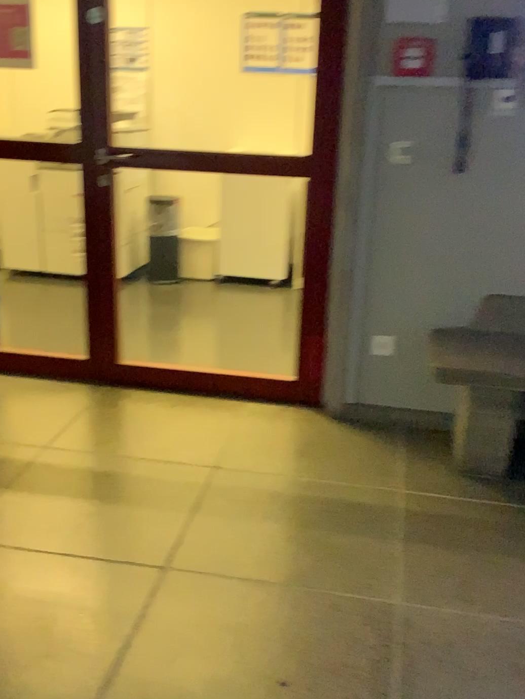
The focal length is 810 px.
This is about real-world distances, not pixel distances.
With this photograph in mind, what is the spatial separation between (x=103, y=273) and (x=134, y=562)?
1.66 metres

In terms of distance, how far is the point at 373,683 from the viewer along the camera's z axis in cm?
198

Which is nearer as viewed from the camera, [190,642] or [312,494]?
[190,642]

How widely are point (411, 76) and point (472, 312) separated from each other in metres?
0.96

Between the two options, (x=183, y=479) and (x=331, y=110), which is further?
(x=331, y=110)

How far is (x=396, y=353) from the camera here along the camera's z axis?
3452mm

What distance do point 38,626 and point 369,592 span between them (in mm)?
928

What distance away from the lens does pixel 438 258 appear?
3290 mm

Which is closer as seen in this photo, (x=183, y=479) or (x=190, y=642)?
(x=190, y=642)

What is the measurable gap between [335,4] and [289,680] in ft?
8.18

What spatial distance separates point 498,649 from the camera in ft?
6.99

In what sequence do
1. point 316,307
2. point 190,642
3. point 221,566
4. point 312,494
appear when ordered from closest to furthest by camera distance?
point 190,642
point 221,566
point 312,494
point 316,307

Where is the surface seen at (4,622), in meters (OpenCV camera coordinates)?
(-0.69, 0.73, 2.13)

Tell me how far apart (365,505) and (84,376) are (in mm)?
1620

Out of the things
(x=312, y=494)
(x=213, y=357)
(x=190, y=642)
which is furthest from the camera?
(x=213, y=357)

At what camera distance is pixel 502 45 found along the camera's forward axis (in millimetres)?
2950

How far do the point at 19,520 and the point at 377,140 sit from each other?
1.95m

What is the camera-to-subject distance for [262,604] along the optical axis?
2270 mm

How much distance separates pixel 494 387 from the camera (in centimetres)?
295

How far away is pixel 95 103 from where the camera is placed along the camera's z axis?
3.46 meters

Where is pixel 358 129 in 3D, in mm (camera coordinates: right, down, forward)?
(377, -869, 3202)

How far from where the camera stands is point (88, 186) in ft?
11.7

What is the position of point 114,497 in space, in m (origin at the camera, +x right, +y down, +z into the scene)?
(-0.51, 0.52, 2.79)
